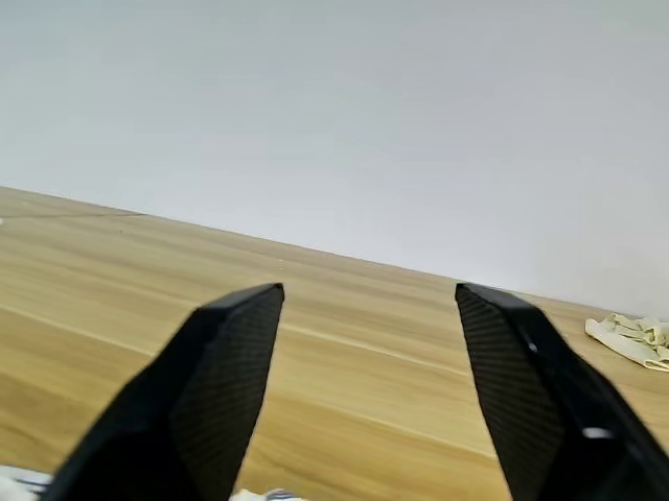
d(the spot at pixel (652, 350), the small crumpled cloth at (632, 338)) = 2.7 cm.
distant one of the spot at pixel (418, 148), the spot at pixel (306, 414) = The spot at pixel (418, 148).
camera-to-spot at pixel (317, 47) distance = 57.0 cm.
Euclidean distance the spot at pixel (82, 450) to the spot at pixel (329, 446) = 20.6 cm.
the spot at pixel (290, 252) / the spot at pixel (317, 47) distance = 37.6 cm.
z offset the spot at pixel (290, 252) from the spot at pixel (329, 446) = 42.3 cm.
distance between the spot at pixel (306, 414) and the spot at pixel (418, 148) = 50.6 cm.
